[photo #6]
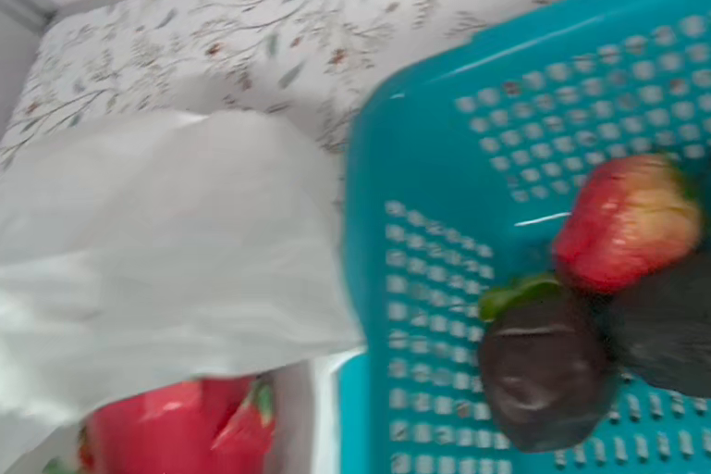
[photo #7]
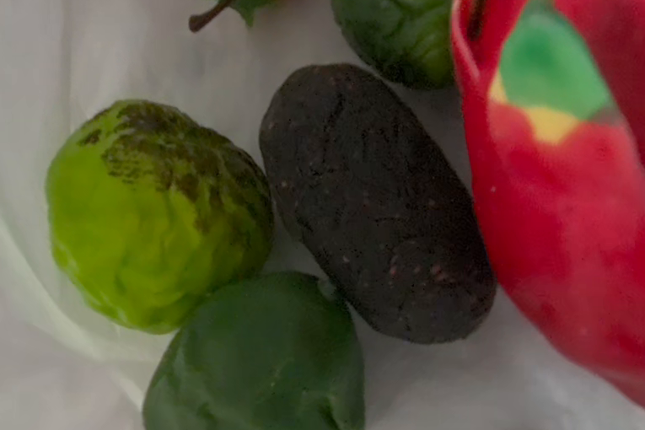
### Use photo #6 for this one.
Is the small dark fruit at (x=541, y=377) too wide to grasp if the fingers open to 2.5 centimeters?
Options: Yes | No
Yes

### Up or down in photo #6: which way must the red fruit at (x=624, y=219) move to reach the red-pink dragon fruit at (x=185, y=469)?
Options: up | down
down

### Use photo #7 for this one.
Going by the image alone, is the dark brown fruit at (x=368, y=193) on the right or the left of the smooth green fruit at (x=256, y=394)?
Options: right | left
right

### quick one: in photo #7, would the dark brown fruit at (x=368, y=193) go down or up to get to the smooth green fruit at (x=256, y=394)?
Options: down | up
down

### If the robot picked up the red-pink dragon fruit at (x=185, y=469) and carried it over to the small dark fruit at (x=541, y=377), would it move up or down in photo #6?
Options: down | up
up

